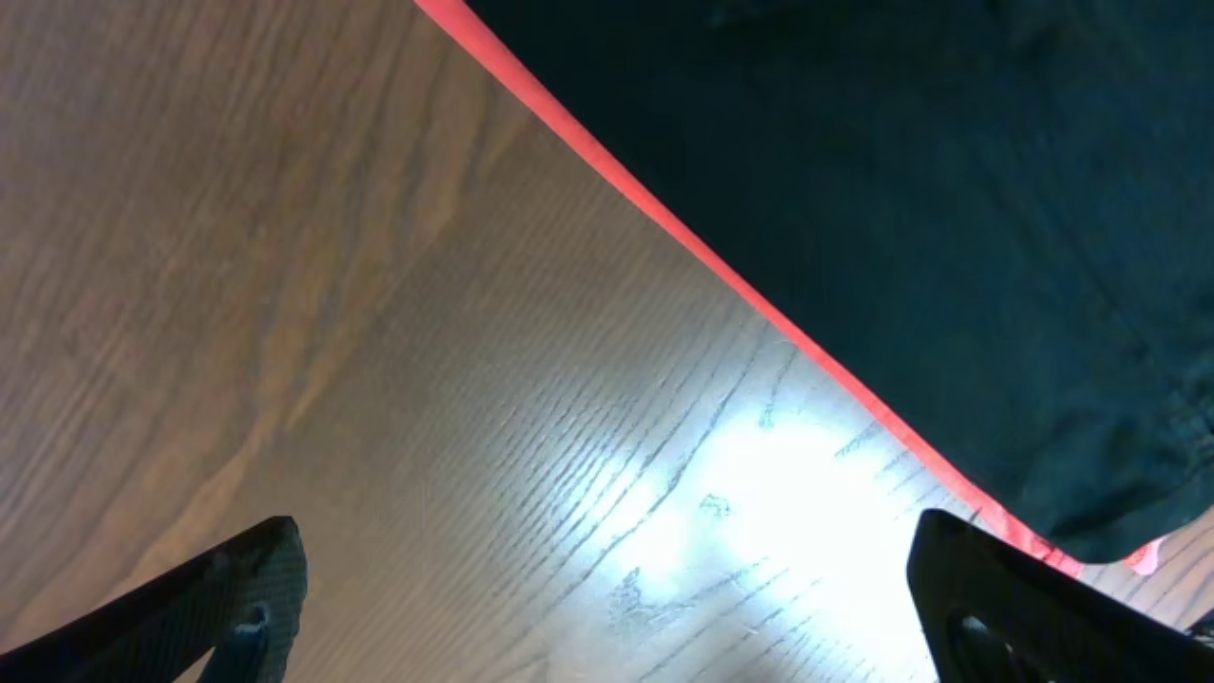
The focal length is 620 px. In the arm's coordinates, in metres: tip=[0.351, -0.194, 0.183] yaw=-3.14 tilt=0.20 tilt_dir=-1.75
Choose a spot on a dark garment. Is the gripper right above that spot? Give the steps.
Dark garment: pixel (934, 160)
Where the gripper would land: (588, 319)
Offset right in the image ≈ 0.147 m
Offset up in the image ≈ 0.071 m
Image right, in the arm's axes = (cos(yaw), sin(yaw)) = (cos(-3.14), sin(-3.14)) = (-1.000, -0.002)
Image up, in the arm's axes = (-sin(yaw), cos(yaw)) = (0.002, -1.000)
Move = offset right * image right + offset up * image up = 0.147 * (-1.000, -0.002) + 0.071 * (0.002, -1.000) = (-0.147, -0.071) m
Target = tip + move = (0.351, -0.194) + (-0.147, -0.071) = (0.204, -0.265) m
Length of the move = sqrt((-0.147)^2 + (-0.071)^2) = 0.163 m
Lined up (within 0.02 m)? 0.163 >= 0.02, so no
